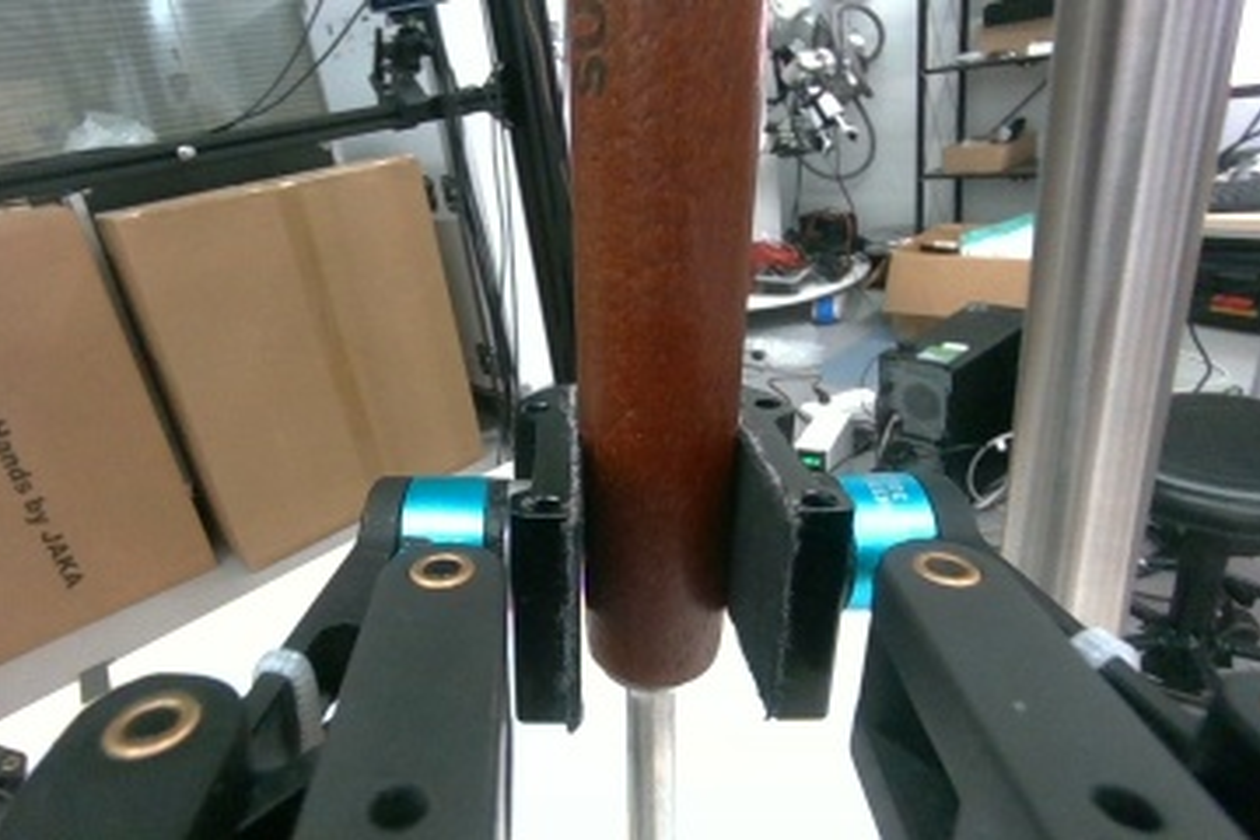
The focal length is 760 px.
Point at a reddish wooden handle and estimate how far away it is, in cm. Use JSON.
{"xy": [663, 54], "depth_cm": 7.5}
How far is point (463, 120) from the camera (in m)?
1.477
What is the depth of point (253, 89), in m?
2.803
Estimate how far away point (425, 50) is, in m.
1.260
